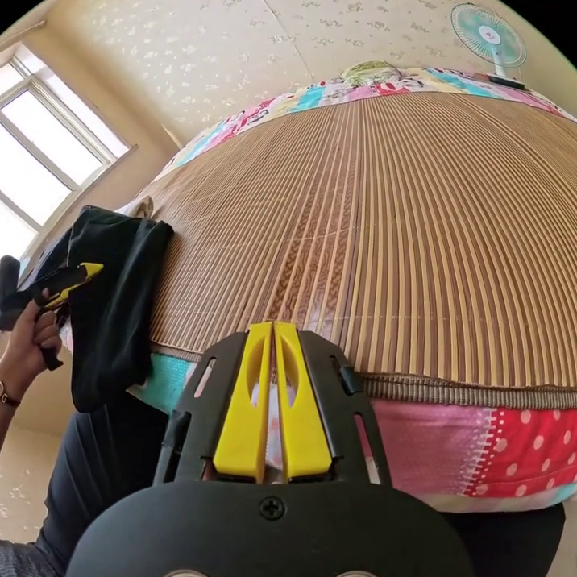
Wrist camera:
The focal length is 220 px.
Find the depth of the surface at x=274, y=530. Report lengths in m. 0.030
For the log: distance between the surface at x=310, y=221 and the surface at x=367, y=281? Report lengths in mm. 120
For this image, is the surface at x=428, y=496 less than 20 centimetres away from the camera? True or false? true
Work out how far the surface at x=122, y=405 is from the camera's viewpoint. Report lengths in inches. 12.3
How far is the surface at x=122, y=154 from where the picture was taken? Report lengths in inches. 58.8
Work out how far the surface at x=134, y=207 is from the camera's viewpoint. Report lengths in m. 0.607
